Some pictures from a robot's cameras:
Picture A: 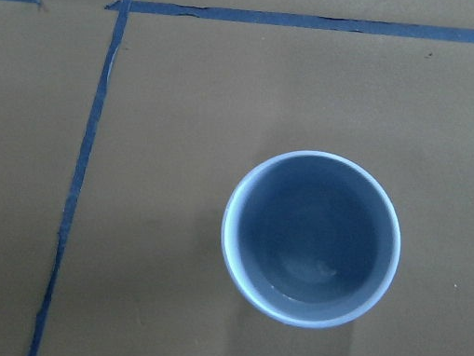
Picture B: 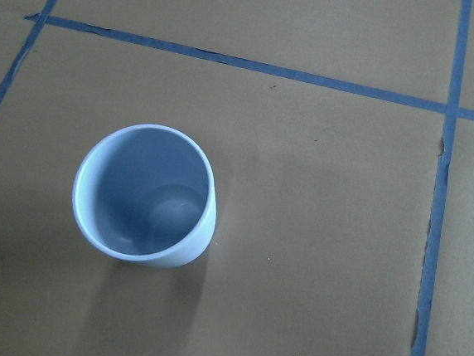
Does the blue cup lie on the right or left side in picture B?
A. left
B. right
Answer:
A
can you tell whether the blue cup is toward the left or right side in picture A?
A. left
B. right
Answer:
B
